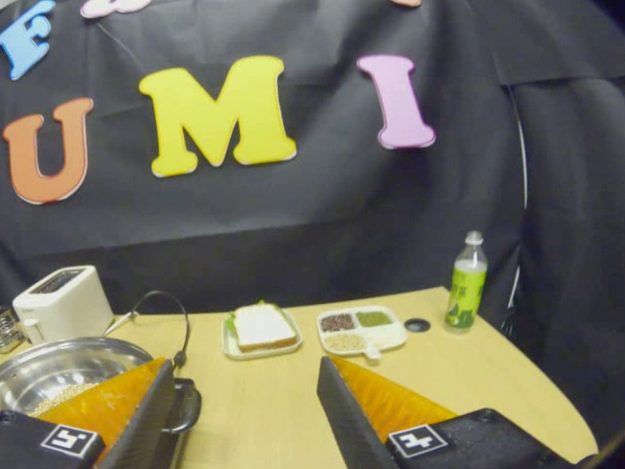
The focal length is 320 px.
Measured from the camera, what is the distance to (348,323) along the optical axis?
594 mm

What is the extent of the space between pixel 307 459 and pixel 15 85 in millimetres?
1169

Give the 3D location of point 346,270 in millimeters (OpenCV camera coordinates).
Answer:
(94, 109, 822)

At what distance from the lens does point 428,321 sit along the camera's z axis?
591mm

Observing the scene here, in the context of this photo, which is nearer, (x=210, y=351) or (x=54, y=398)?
(x=54, y=398)

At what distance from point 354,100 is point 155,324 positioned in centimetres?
78.6

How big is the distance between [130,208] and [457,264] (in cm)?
74.5

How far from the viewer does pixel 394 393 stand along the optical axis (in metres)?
0.11

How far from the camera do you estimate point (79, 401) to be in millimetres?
74

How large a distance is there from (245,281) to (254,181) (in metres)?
0.29

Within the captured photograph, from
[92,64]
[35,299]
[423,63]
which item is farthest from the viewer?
[423,63]

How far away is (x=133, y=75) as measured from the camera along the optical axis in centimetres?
60.4

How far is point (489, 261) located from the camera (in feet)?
2.90

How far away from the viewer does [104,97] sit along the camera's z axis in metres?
0.60

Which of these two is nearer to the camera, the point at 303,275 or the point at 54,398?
the point at 54,398

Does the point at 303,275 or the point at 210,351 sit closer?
the point at 210,351

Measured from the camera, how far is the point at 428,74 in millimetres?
731

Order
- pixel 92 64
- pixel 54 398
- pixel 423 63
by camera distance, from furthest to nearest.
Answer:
pixel 423 63, pixel 92 64, pixel 54 398

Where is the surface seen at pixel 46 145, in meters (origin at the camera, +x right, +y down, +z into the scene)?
(-0.675, -0.284, 0.553)

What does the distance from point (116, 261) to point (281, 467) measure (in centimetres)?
68.2

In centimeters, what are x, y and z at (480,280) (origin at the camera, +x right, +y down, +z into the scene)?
(30.6, 8.7, 48.9)

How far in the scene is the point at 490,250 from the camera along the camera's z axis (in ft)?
2.87

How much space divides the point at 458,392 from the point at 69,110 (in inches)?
42.47
